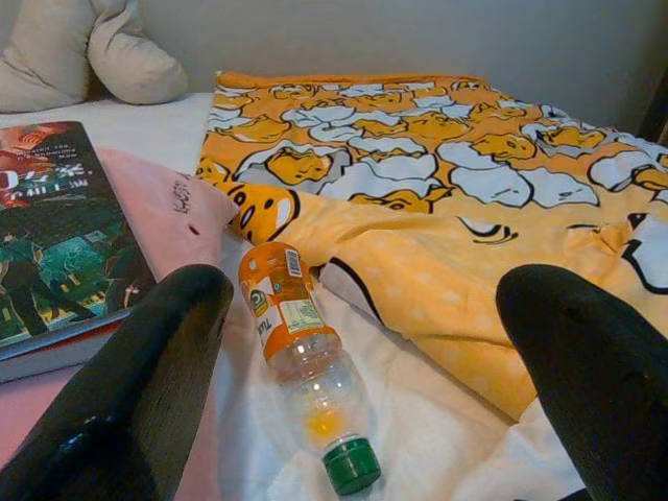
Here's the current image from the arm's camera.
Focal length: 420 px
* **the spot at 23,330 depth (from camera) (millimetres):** 164
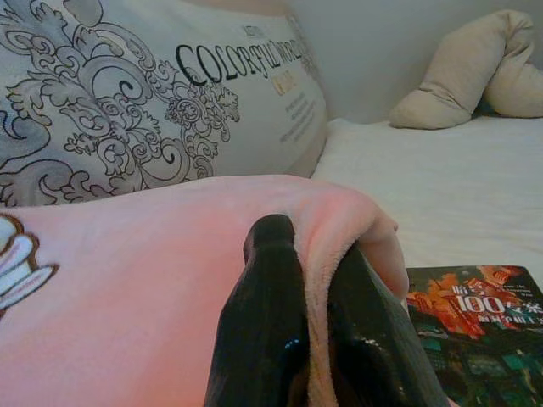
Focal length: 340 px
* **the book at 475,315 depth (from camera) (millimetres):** 364
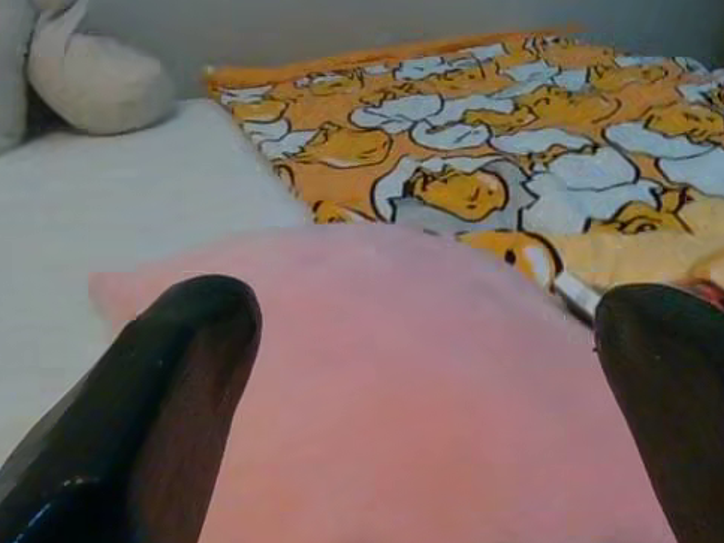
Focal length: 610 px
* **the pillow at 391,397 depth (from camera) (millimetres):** 202
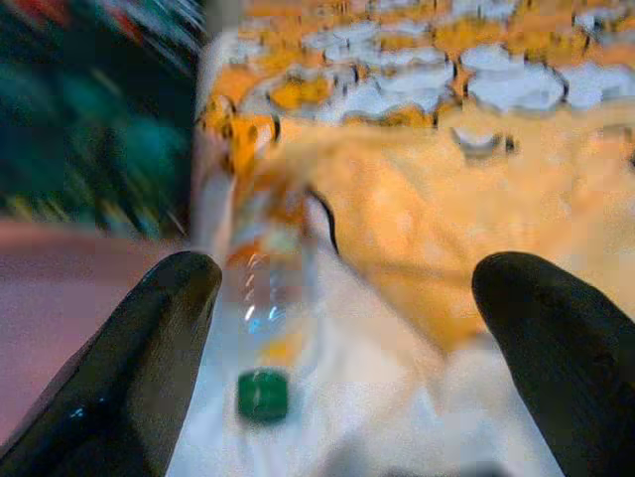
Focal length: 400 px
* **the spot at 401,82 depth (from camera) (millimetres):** 551
